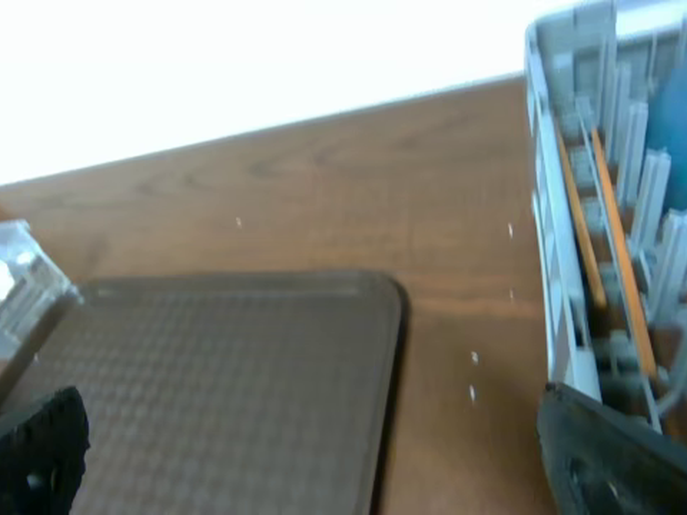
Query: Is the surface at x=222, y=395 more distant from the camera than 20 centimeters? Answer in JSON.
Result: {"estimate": true}
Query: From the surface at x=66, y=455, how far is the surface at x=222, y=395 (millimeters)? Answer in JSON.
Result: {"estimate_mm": 300}
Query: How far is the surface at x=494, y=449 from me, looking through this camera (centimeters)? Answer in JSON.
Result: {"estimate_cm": 29.1}
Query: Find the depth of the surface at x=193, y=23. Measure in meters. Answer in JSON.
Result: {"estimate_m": 0.573}
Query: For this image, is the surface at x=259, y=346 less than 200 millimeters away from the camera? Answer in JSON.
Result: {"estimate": false}
